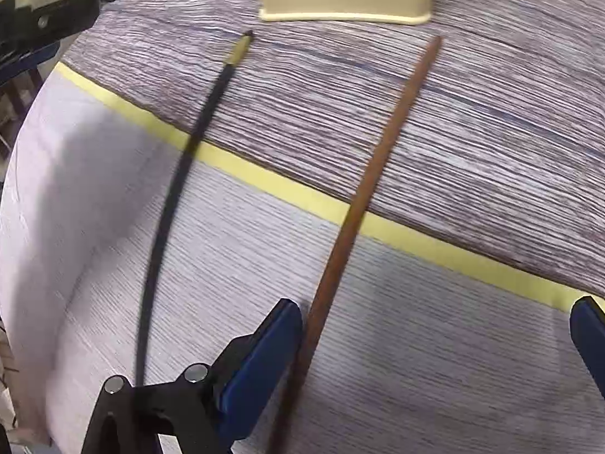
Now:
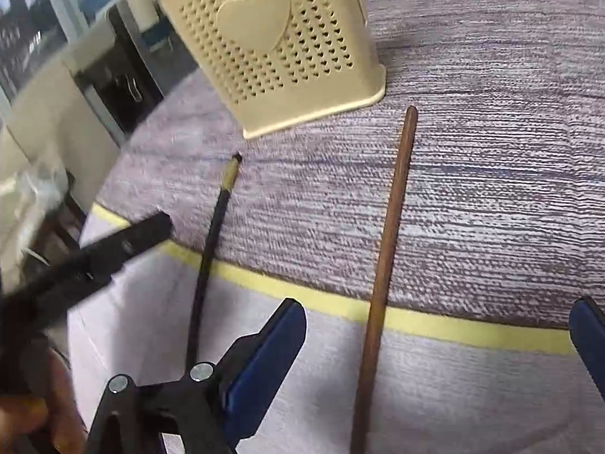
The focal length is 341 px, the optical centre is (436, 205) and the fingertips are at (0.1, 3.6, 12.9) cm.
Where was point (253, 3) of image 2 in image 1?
out of view
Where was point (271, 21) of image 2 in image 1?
out of view
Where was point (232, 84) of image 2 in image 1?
out of view
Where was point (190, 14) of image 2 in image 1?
out of view
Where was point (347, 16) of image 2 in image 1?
out of view
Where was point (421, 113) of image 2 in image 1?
[469, 50]
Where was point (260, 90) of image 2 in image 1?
out of view
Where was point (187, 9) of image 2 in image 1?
out of view
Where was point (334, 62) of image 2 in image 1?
out of view
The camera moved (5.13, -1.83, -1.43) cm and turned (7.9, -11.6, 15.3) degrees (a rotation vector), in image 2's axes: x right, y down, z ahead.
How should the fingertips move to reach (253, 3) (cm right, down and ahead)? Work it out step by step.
Match in image 1: out of view, so can't triangulate
Estimated depth: about 17.1 cm
Right of the camera: about -12.0 cm
Down from the camera: about -13.3 cm
Offset = (right, down, depth) - fingertips = (-12.0, -13.3, 17.1) - (0.1, 3.6, 12.9) = (-12.1, -16.9, 4.2) cm
Between the fingers? no
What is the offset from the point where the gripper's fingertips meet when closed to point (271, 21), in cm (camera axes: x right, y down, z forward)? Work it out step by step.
Match in image 1: out of view, so can't triangulate
Estimated depth: about 18.5 cm
Right of the camera: about -11.1 cm
Down from the camera: about -12.3 cm
Offset = (right, down, depth) - fingertips = (-11.1, -12.3, 18.5) - (0.1, 3.6, 12.9) = (-11.2, -15.9, 5.6) cm
Between the fingers? no
